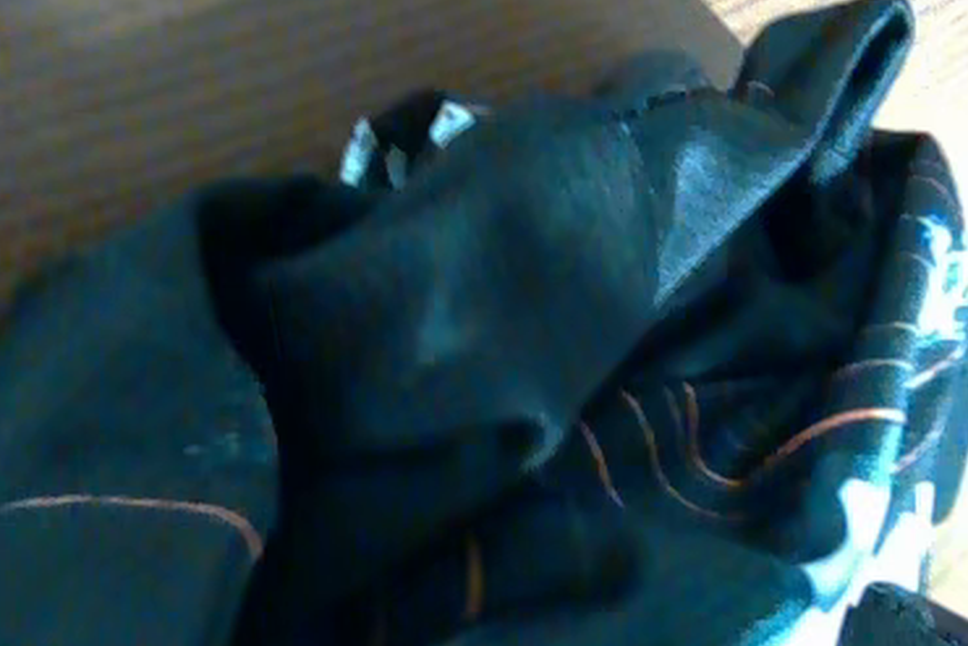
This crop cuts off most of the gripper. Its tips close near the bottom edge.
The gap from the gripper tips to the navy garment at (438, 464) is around 2 cm.
